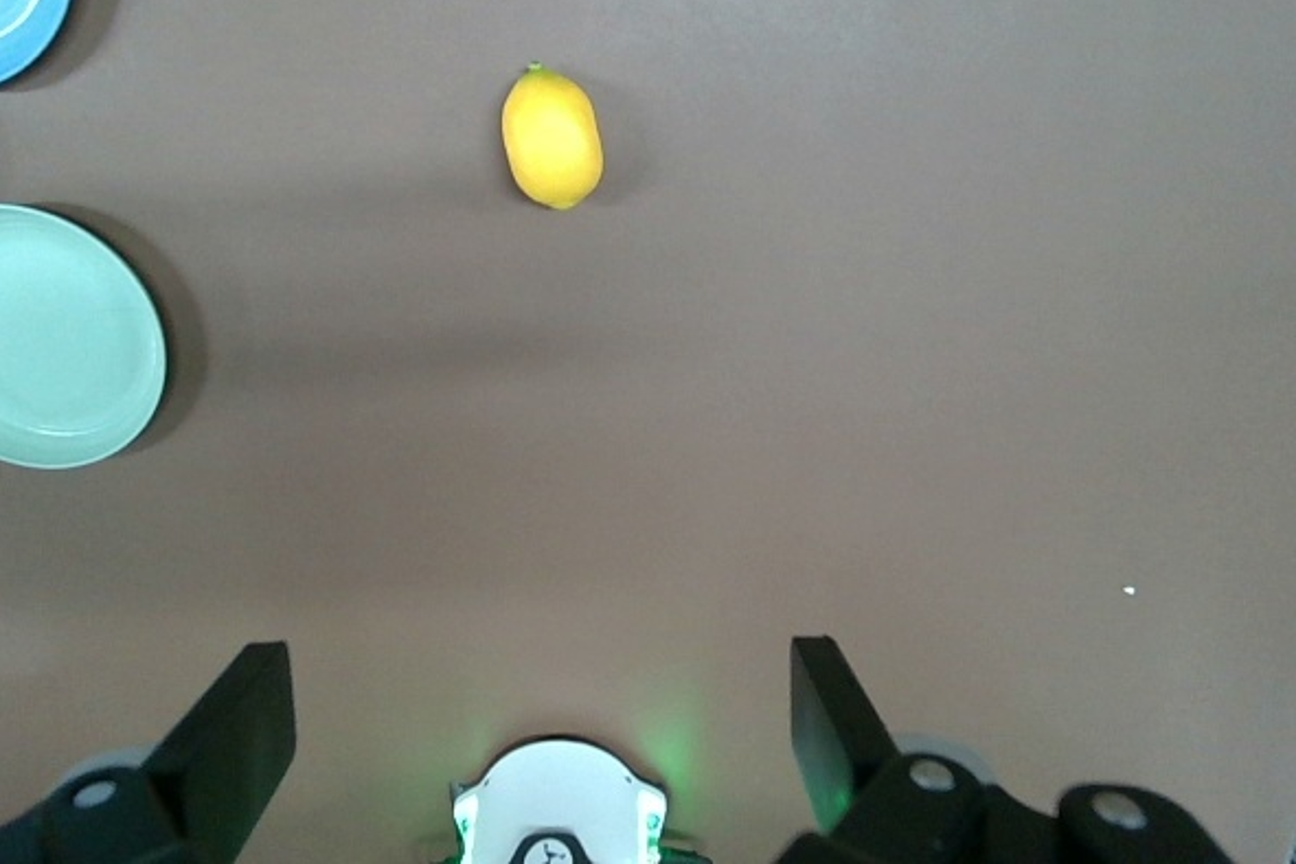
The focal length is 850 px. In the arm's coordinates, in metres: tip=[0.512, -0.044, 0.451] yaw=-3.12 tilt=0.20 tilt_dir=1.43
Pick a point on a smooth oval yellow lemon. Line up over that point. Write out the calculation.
Smooth oval yellow lemon: at (547, 112)
Going straight down, the gripper lands at: (597, 228)
Offset right in the image ~ -0.027 m
Offset up in the image ~ 0.081 m
Image right, in the arm's axes = (cos(yaw), sin(yaw)) = (cos(-3.12), sin(-3.12)) = (-1.000, -0.022)
Image up, in the arm's axes = (-sin(yaw), cos(yaw)) = (0.022, -1.000)
Move = offset right * image right + offset up * image up = -0.027 * (-1.000, -0.022) + 0.081 * (0.022, -1.000) = (0.029, -0.080) m
Target = tip + move = (0.512, -0.044) + (0.029, -0.080) = (0.541, -0.124) m
Length of the move = sqrt(0.029**2 + (-0.080)**2) = 0.085 m
Already lined up (within 0.02 m)? 0.085 >= 0.02, so no
